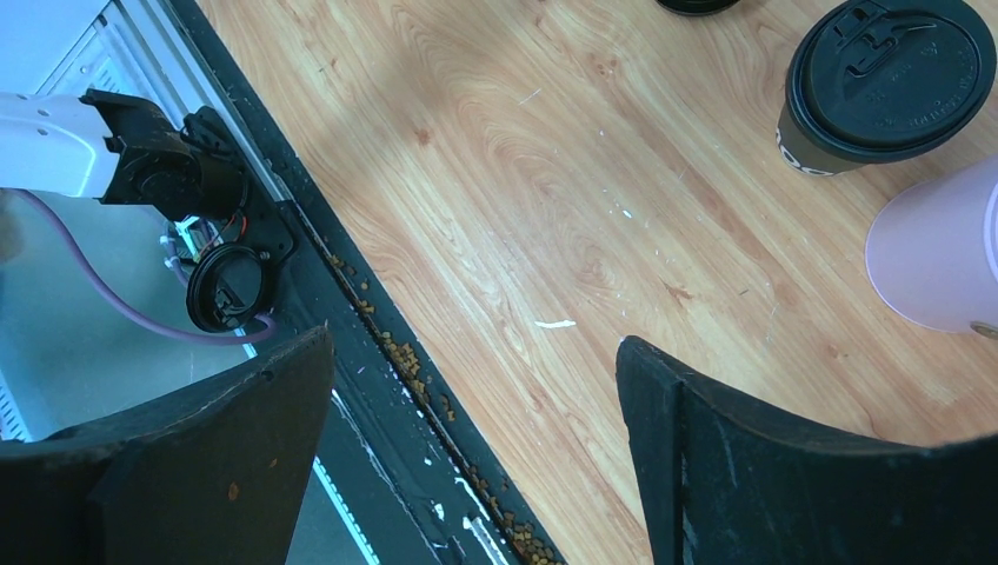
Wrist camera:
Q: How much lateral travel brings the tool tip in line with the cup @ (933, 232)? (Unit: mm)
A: Roughly 244 millimeters to the right for the cup @ (933, 232).
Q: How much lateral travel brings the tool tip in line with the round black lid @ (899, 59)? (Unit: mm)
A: Roughly 212 millimeters to the right for the round black lid @ (899, 59).
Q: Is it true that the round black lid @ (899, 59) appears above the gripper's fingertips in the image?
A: Yes.
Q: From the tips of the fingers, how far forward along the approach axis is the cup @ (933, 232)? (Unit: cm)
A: Roughly 11.2 centimeters ahead of the tips.
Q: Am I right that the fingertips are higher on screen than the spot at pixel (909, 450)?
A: Yes.
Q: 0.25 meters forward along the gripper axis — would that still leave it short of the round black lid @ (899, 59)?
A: no
